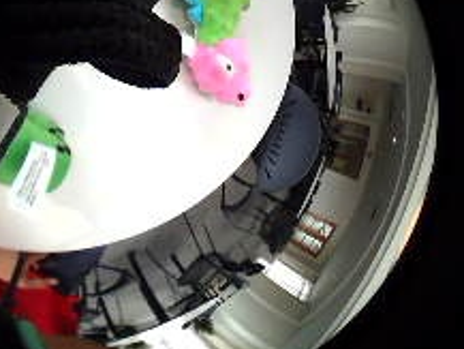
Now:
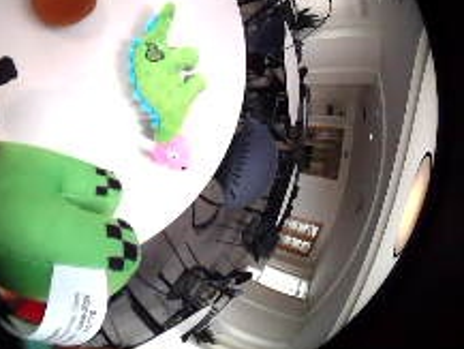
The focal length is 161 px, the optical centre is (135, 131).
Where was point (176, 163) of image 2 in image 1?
[231, 86]
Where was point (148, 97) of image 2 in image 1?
out of view
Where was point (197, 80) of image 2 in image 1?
out of view
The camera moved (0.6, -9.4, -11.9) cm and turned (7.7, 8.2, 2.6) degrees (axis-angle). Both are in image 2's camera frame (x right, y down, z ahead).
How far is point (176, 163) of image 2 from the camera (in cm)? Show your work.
Same point in image 1: (231, 86)
Lens distortion: too large to triangulate
Depth by eye ≈ 29.2 cm
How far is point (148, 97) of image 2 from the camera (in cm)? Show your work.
Same point in image 1: out of view, so can't triangulate
Depth by eye ≈ 25.7 cm
